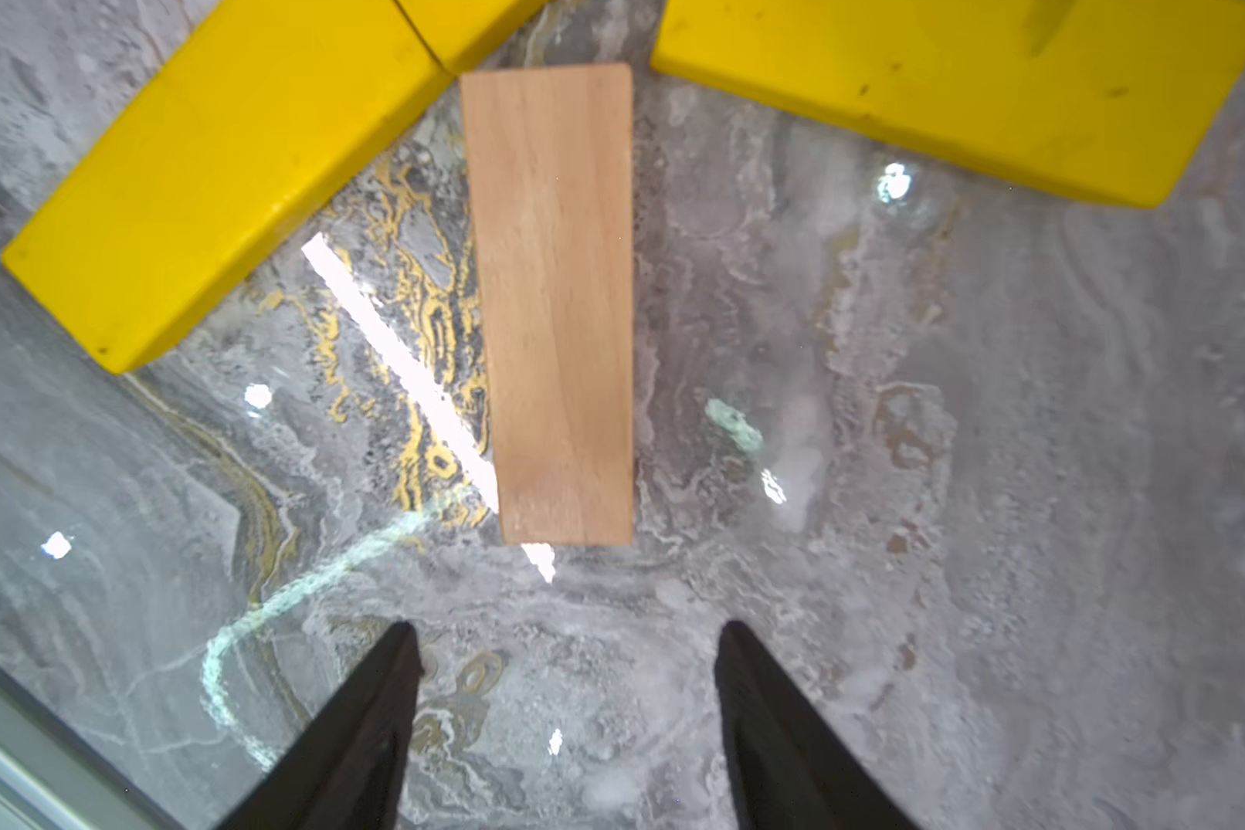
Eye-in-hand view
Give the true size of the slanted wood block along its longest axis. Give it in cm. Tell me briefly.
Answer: 8.8 centimeters.
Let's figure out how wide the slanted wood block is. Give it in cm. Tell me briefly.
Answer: I'd say 2.9 centimeters.
